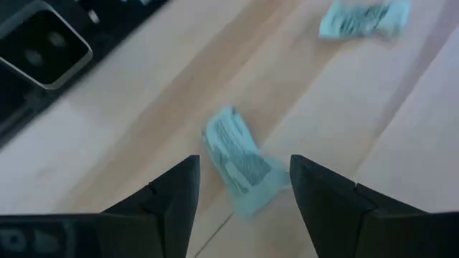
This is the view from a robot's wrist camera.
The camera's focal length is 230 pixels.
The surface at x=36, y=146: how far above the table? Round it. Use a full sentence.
The surface at x=36, y=146 is 0 centimetres above the table.

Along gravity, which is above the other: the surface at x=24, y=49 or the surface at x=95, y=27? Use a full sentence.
Of the surface at x=24, y=49 and the surface at x=95, y=27, the surface at x=24, y=49 is higher.

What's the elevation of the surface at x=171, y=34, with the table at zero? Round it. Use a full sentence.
Relative to the table, the height of the surface at x=171, y=34 is 0 centimetres.

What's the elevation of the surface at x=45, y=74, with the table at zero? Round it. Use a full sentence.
Relative to the table, the height of the surface at x=45, y=74 is 2 centimetres.

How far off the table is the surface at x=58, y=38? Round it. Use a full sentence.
The surface at x=58, y=38 is 3 centimetres above the table.

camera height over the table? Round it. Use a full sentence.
The camera is 12 centimetres above the table.

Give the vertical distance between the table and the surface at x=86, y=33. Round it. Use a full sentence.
The surface at x=86, y=33 is 2 centimetres above the table.

